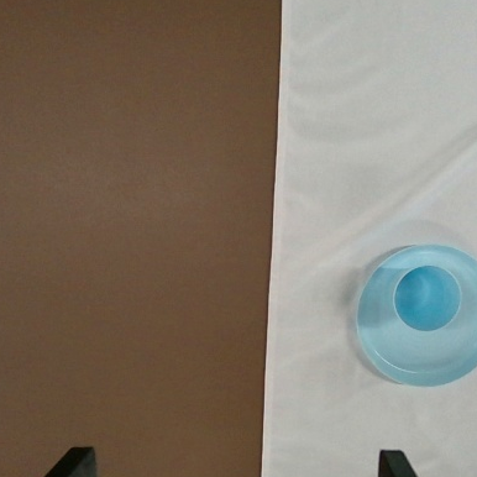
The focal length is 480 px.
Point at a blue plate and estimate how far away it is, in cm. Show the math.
Pixel: (429, 314)
Edges: (428, 245), (428, 384)
Span in pixels = 384 - 245 = 139 px
True span ≈ 18.4 cm
Depth = focal length * true span / span in pixels = 480 * 18.4 / 139 = 63.5 cm
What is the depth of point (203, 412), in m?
0.645
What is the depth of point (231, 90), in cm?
59.0
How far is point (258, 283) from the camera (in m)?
0.621
